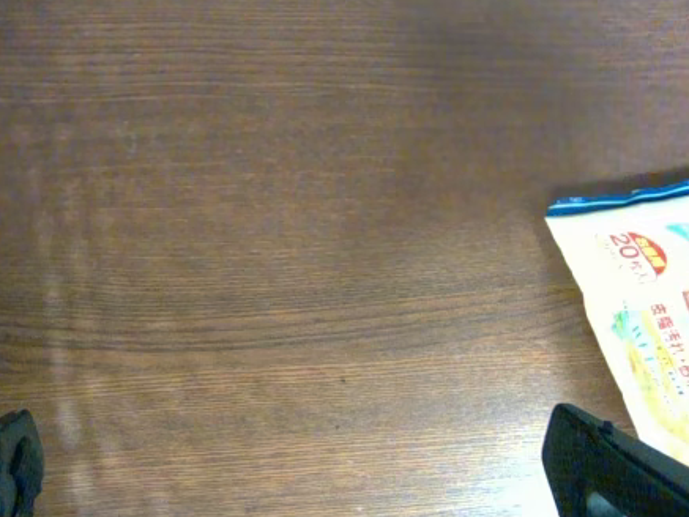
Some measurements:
As far as I can tell, point x=510, y=59 is 0.37 m from the camera.
The distance from point x=510, y=59 to point x=133, y=336 is 0.32 m.
The photo places point x=142, y=322 at a depth of 0.31 m.
In this image, the depth of point x=152, y=148 is roughly 0.32 m.
From the lens, point x=133, y=336 is about 0.30 m away.
In this image, the depth of point x=95, y=150 is roughly 0.31 m.
